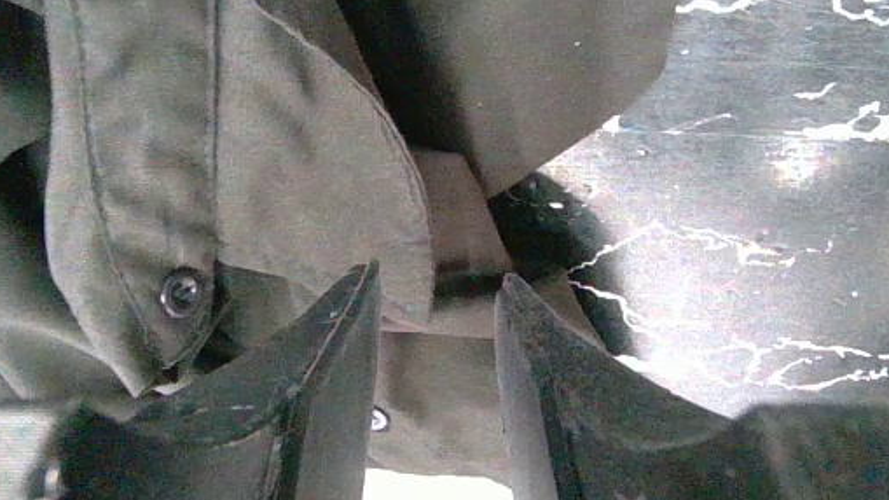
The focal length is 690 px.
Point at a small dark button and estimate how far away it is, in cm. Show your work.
Pixel: (182, 292)
Opposite edges: (181, 270), (181, 319)
Size in the image = 319 - 270 = 49 px
True size ≈ 1.3 cm
Distance = focal length * true size / size in the image = 690 * 1.3 / 49 = 18.3 cm
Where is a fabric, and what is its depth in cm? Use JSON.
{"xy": [240, 34], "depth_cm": 15.8}
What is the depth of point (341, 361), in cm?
9.5
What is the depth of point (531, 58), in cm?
17.4
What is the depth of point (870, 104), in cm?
17.9
